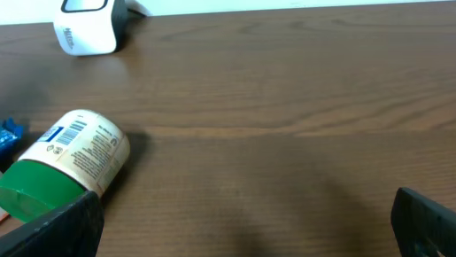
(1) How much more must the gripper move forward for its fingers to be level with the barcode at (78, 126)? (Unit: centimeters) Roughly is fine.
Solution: 13
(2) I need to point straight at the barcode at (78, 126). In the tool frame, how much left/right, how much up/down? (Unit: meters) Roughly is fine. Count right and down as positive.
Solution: [-0.13, 0.03]
